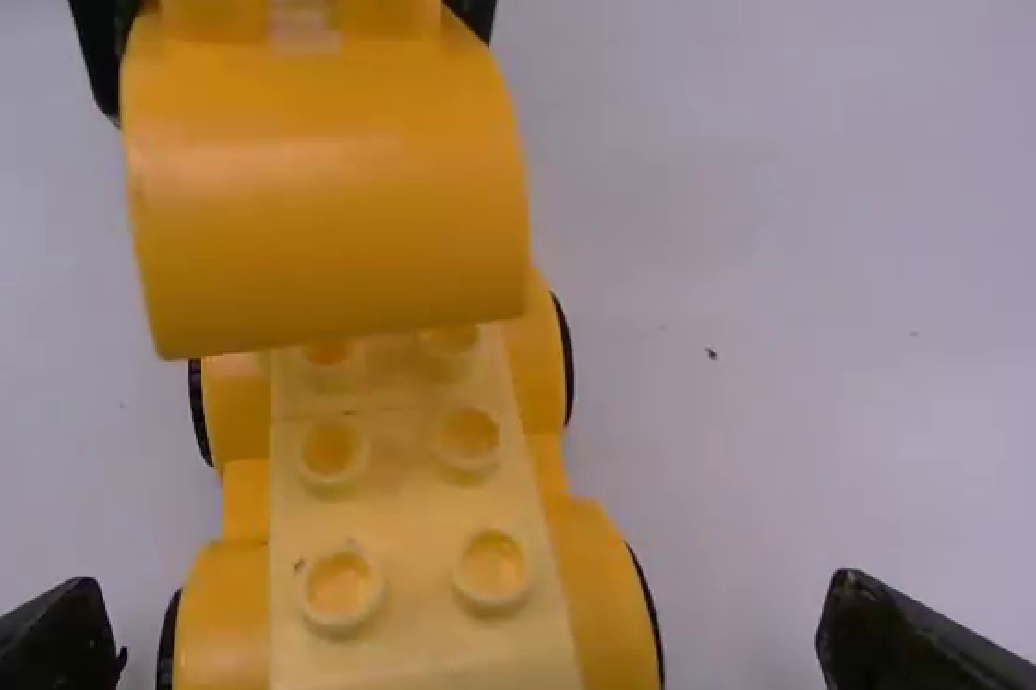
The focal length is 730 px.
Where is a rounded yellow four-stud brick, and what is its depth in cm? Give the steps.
Location: (322, 176)
Edge pixels: (125, 154), (513, 111)
Size in the image = √((513 - 125)² + (154 - 111)²) = 390 px
True size ≈ 3.2 cm
Distance = focal length × true size / size in the image = 730 × 3.2 / 390 = 6.0 cm
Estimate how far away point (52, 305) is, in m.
0.152
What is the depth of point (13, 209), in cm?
17.0
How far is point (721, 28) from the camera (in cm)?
24.3
